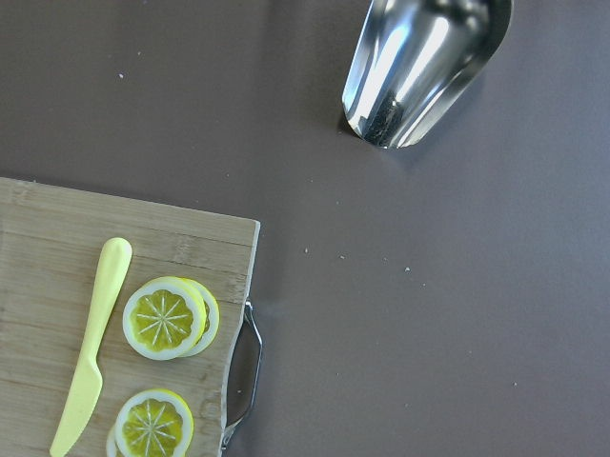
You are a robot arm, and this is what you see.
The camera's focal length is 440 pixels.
(1) Estimate the distance between the camera and the surface at 329,302.
Solution: That's 35.0 centimeters.
(2) Guess how far the surface at 14,426 is from the lens.
Solution: It's 33.6 centimeters away.
(3) What is the depth value of the surface at 441,89?
Solution: 34.0 centimeters or so.
